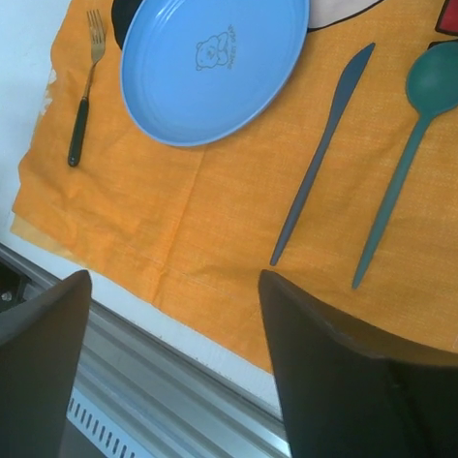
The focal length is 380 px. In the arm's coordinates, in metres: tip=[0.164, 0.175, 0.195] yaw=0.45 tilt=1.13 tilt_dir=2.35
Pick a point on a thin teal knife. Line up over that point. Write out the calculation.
Thin teal knife: pixel (355, 66)
Going straight down, the gripper lands at: (304, 279)
Gap right in the image ≈ 0.050 m
Gap up in the image ≈ 0.166 m
Image right, in the arm's axes = (cos(yaw), sin(yaw)) = (cos(0.45), sin(0.45)) = (0.900, 0.435)
Image up, in the arm's axes = (-sin(yaw), cos(yaw)) = (-0.435, 0.900)
Move = gap right · image right + gap up · image up = 0.050 · (0.900, 0.435) + 0.166 · (-0.435, 0.900) = (-0.027, 0.171) m
Goal = tip + move = (0.164, 0.175) + (-0.027, 0.171) = (0.137, 0.346) m
Length of the move = √((-0.027)² + 0.171²) = 0.173 m
Lined up before moving (within 0.02 m)? 0.173 ≥ 0.02, so no
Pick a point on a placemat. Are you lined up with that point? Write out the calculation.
Placemat: pixel (179, 225)
Going straight down, the gripper lands at: (304, 279)
Gap right in the image ≈ -0.117 m
Gap up in the image ≈ 0.054 m
Image right, in the arm's axes = (cos(yaw), sin(yaw)) = (cos(0.45), sin(0.45)) = (0.900, 0.435)
Image up, in the arm's axes = (-sin(yaw), cos(yaw)) = (-0.435, 0.900)
Move = gap right · image right + gap up · image up = -0.117 · (0.900, 0.435) + 0.054 · (-0.435, 0.900) = (-0.129, -0.002) m
Goal = tip + move = (0.164, 0.175) + (-0.129, -0.002) = (0.035, 0.173) m
Length of the move = √((-0.129)² + (-0.002)²) = 0.129 m
Lined up (within 0.02 m)? 0.129 ≥ 0.02, so no
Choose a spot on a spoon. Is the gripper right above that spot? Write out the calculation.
Spoon: pixel (443, 75)
Going straight down, the gripper lands at: (304, 279)
Gap right in the image ≈ 0.104 m
Gap up in the image ≈ 0.134 m
Image right, in the arm's axes = (cos(yaw), sin(yaw)) = (cos(0.45), sin(0.45)) = (0.900, 0.435)
Image up, in the arm's axes = (-sin(yaw), cos(yaw)) = (-0.435, 0.900)
Move = gap right · image right + gap up · image up = 0.104 · (0.900, 0.435) + 0.134 · (-0.435, 0.900) = (0.035, 0.166) m
Goal = tip + move = (0.164, 0.175) + (0.035, 0.166) = (0.199, 0.341) m
Length of the move = √(0.035² + 0.166²) = 0.170 m
Lined up (within 0.02 m)? 0.170 ≥ 0.02, so no
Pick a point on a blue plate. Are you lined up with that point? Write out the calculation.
Blue plate: pixel (209, 58)
Going straight down, the gripper lands at: (304, 279)
Gap right in the image ≈ -0.080 m
Gap up in the image ≈ 0.219 m
Image right, in the arm's axes = (cos(yaw), sin(yaw)) = (cos(0.45), sin(0.45)) = (0.900, 0.435)
Image up, in the arm's axes = (-sin(yaw), cos(yaw)) = (-0.435, 0.900)
Move = gap right · image right + gap up · image up = -0.080 · (0.900, 0.435) + 0.219 · (-0.435, 0.900) = (-0.167, 0.162) m
Goal = tip + move = (0.164, 0.175) + (-0.167, 0.162) = (-0.003, 0.337) m
Length of the move = √((-0.167)² + 0.162²) = 0.233 m
Lined up (within 0.02 m)? 0.233 ≥ 0.02, so no
